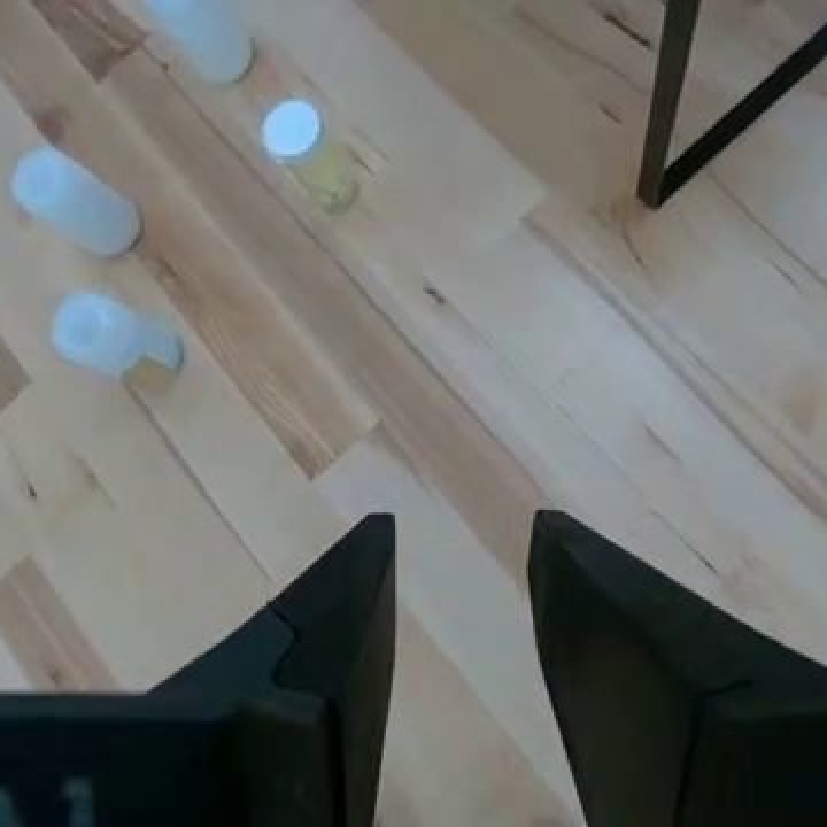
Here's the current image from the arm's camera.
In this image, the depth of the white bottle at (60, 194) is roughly 34.6 cm.
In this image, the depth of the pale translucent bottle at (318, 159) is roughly 32.6 cm.
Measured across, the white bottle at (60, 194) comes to 3.2 cm.
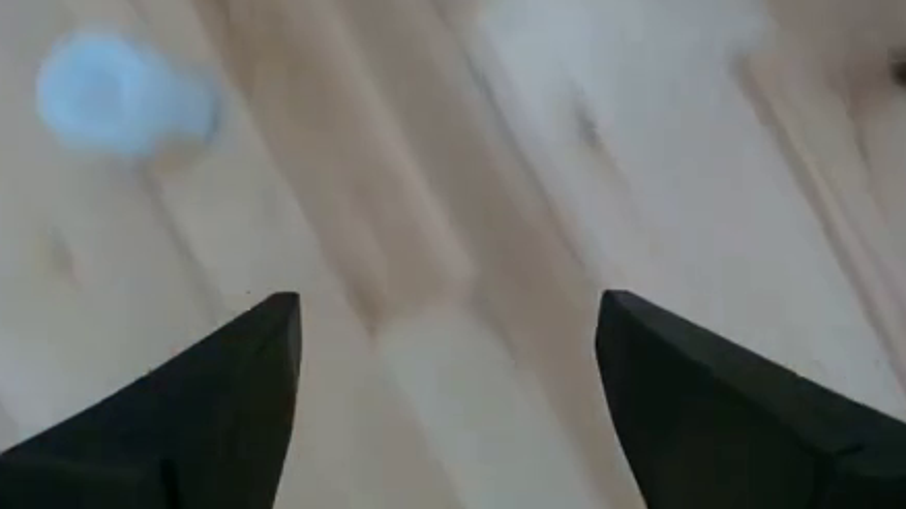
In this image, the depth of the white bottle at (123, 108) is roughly 18.6 cm.
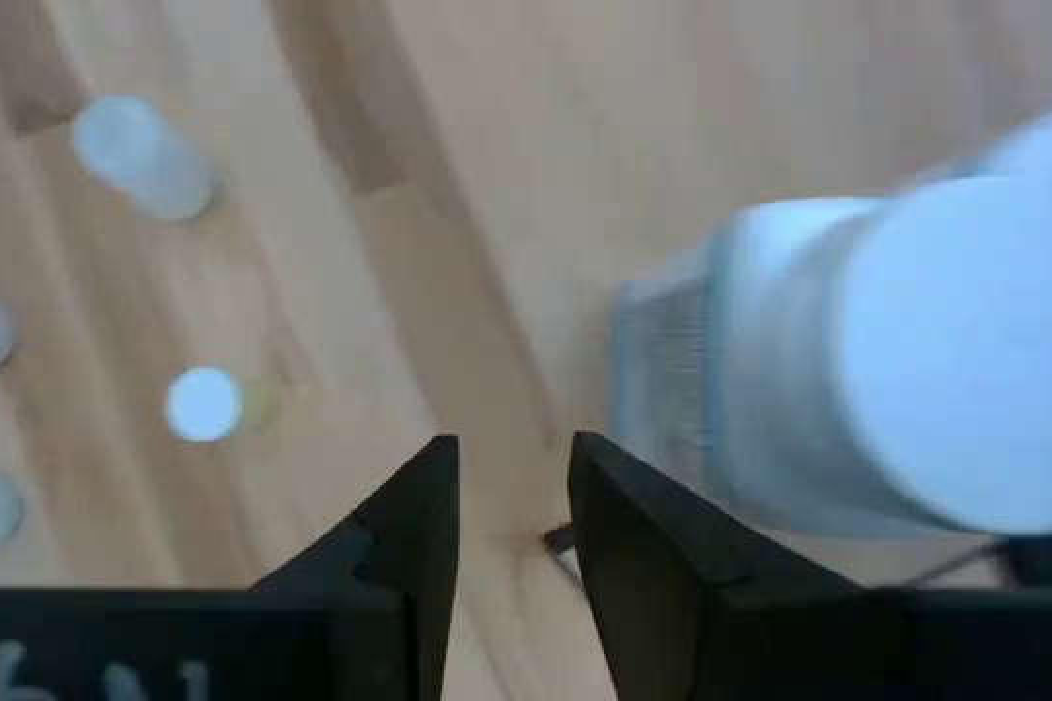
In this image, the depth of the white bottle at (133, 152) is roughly 23.4 cm.
